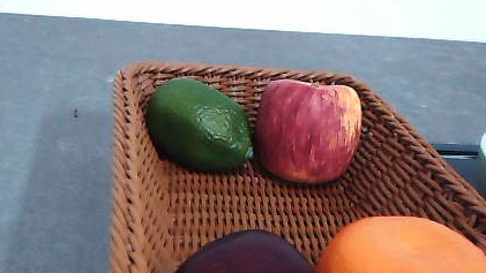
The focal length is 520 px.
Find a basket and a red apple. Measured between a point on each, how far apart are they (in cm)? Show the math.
Basket: pixel (171, 209), depth: about 33.6 cm
Red apple: pixel (309, 122), depth: about 33.5 cm
Gap across the image: about 10.4 cm
Depth gap = 33.6 - 33.5 = 0.1 cm
Straight-line distance = sqrt(gap across the image^2 + depth gap^2) = sqrt(10.4^2 + 0.1^2) = 10.4 cm
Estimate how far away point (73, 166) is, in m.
0.389
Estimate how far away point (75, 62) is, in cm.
56.1
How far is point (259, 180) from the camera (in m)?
0.376
